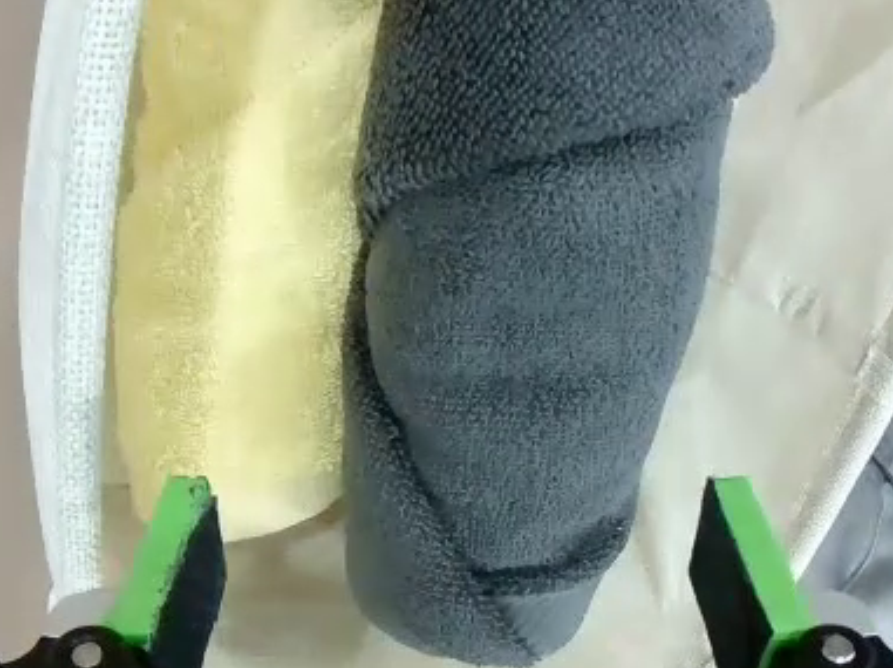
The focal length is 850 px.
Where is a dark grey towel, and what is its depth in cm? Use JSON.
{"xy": [540, 230], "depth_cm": 15.5}
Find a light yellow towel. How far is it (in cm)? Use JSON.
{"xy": [247, 181], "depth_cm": 17.7}
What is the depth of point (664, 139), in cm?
15.1
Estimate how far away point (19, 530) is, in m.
0.280
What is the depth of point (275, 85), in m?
0.170
